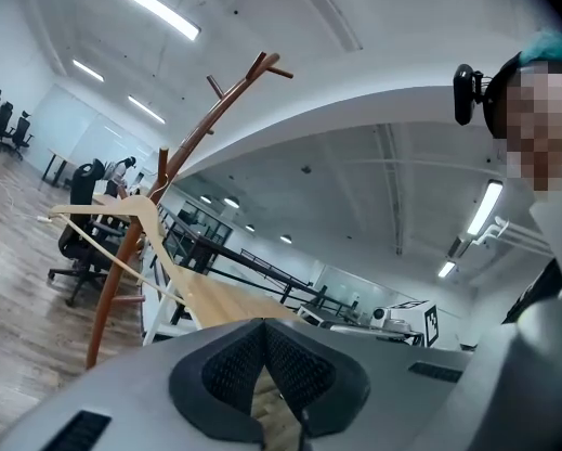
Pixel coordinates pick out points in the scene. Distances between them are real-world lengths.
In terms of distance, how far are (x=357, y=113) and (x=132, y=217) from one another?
127.6 cm

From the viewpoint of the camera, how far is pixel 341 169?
3154mm

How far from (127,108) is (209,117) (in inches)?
239.05

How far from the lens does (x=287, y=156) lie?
11.448 ft

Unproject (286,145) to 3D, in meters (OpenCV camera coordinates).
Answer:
(0.136, -1.629, 3.215)

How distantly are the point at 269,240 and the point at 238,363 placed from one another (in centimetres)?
615.2

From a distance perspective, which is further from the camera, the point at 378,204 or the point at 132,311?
the point at 378,204

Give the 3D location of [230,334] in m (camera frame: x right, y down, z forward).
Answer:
(-0.027, 0.060, 0.076)

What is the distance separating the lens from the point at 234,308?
0.893 m

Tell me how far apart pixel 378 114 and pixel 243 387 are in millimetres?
1286

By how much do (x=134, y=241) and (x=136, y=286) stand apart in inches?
76.89

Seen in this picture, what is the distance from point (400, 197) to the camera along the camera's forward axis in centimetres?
295.5

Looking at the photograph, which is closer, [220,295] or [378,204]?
[220,295]

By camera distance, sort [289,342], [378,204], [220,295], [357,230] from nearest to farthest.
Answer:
1. [289,342]
2. [220,295]
3. [378,204]
4. [357,230]

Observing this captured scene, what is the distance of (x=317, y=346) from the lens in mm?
69

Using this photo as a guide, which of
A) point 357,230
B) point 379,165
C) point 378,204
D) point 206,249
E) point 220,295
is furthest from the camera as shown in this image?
point 357,230

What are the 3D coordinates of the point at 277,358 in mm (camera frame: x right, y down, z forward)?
(0, 81, 83)

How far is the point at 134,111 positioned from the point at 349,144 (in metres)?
5.914

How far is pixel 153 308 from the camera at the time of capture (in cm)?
118.1

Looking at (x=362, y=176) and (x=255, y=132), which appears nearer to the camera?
(x=255, y=132)

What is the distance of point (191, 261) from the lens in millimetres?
1304

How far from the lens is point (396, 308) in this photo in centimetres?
21.0

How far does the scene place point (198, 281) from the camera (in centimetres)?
99.0
